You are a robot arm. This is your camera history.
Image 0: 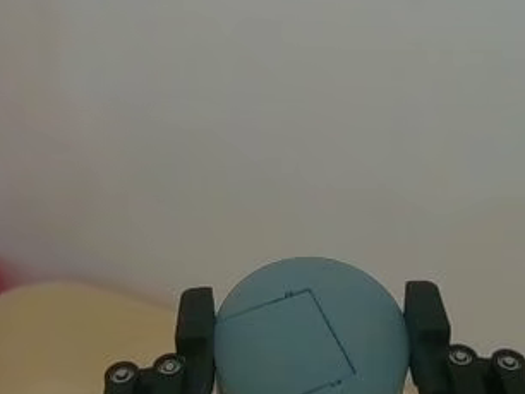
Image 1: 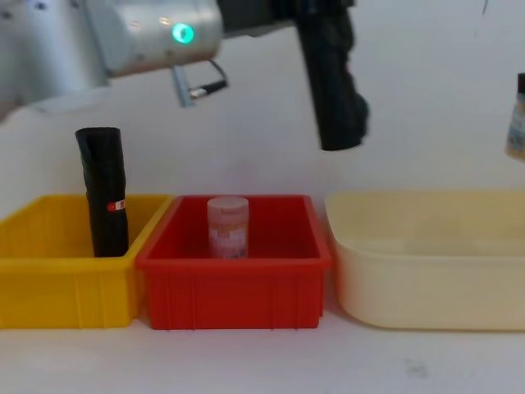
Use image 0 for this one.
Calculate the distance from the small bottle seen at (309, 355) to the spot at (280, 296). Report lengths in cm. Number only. 1.6
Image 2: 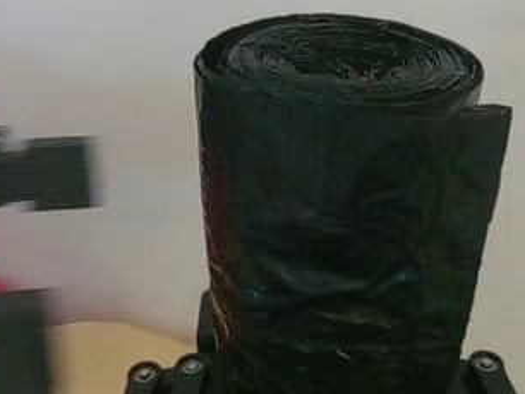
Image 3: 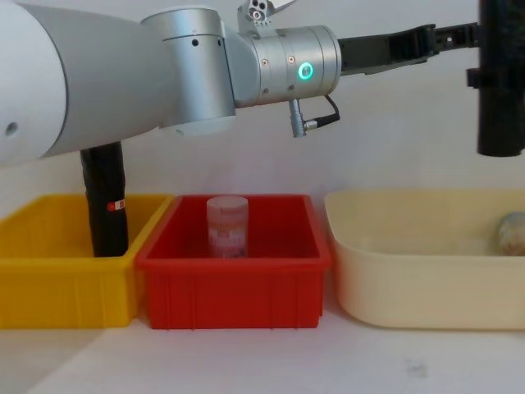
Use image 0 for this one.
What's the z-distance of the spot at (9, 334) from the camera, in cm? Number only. 40.1
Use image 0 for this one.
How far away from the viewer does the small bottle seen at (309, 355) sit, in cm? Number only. 15.9
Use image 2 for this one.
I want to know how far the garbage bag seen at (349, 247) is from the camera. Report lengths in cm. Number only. 10.1
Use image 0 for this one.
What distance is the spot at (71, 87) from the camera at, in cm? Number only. 36.4
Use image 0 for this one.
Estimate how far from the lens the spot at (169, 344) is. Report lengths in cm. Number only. 39.2
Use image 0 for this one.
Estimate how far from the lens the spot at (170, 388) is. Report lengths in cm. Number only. 14.5
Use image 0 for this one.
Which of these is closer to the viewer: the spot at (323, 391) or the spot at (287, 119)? spot at (323, 391)
